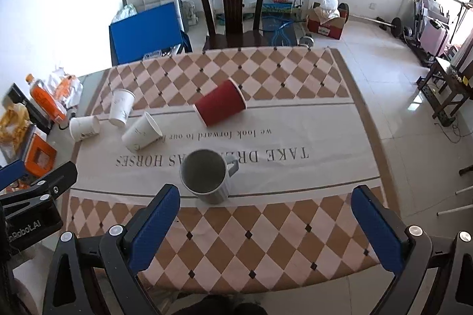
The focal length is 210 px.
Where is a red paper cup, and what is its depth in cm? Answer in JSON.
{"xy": [220, 106], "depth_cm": 46.0}
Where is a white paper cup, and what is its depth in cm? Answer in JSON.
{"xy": [141, 132], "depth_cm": 42.4}
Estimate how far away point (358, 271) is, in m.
0.330
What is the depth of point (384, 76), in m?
1.752
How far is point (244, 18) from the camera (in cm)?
212.2
